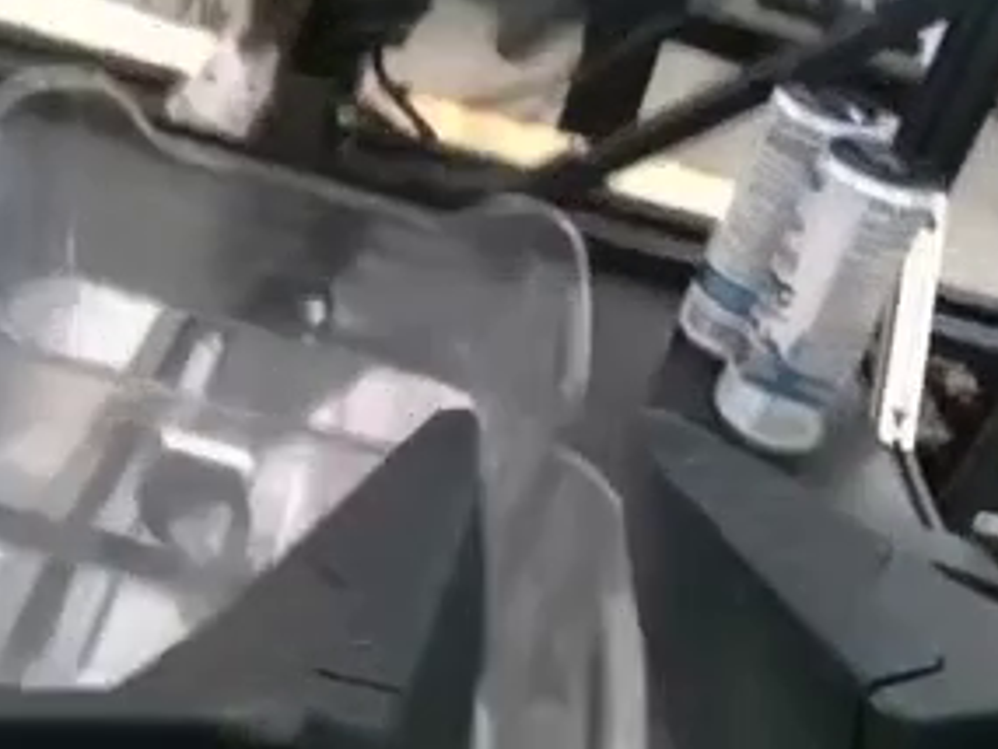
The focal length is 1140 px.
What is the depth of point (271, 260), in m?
0.573
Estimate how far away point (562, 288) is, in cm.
48.1
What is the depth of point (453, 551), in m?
0.077
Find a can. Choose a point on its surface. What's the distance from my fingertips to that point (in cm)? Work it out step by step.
Where the fingertips would meet: pixel (555, 473), depth ~ 11.0 cm
Can: pixel (796, 372), depth ~ 55.2 cm
Forward = object depth - fingertip depth = 55.2 - 11.0 = 44.2 cm
Right of the fingertips ~ 15.8 cm
Down from the fingertips ~ 2.9 cm
Distance = sqrt(forward**2 + right**2 + down**2) = sqrt(44.2**2 + 15.8**2 + 2.9**2) = 47.0 cm
